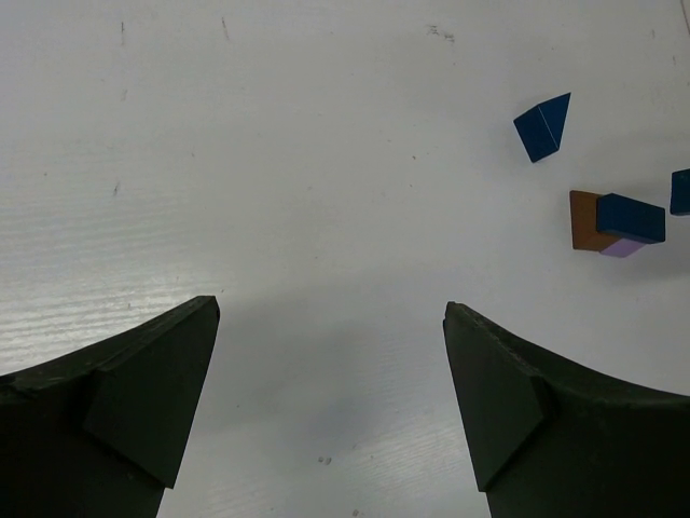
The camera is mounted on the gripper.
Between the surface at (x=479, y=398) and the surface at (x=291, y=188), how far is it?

roughly 209 mm

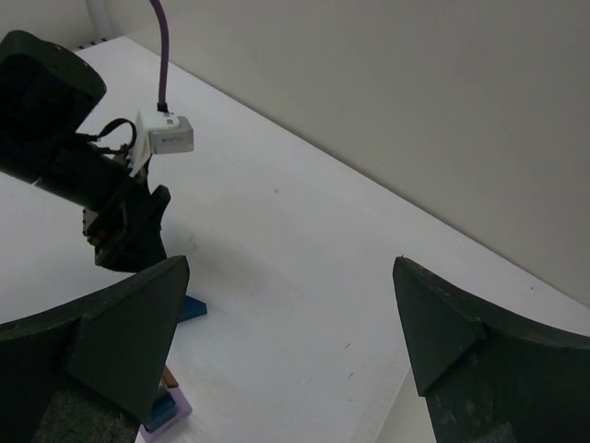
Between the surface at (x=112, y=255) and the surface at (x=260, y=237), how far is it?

roughly 235 mm

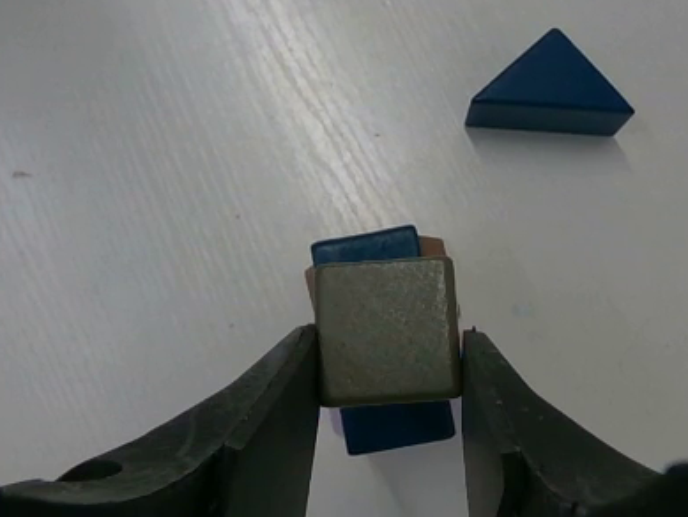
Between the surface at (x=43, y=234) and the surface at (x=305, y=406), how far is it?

roughly 183 mm

